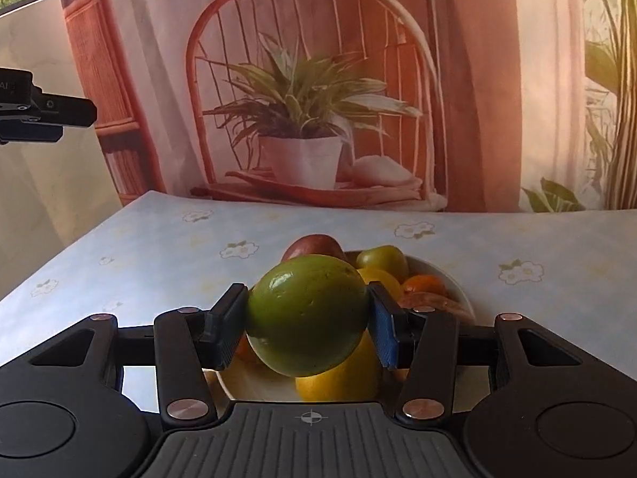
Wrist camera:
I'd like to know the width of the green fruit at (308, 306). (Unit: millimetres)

about 38 millimetres

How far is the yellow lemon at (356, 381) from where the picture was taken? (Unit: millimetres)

about 206 millimetres

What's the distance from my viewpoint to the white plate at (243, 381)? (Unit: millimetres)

about 266 millimetres

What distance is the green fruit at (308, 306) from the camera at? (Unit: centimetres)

about 12 centimetres

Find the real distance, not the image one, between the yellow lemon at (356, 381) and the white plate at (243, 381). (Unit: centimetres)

about 10 centimetres

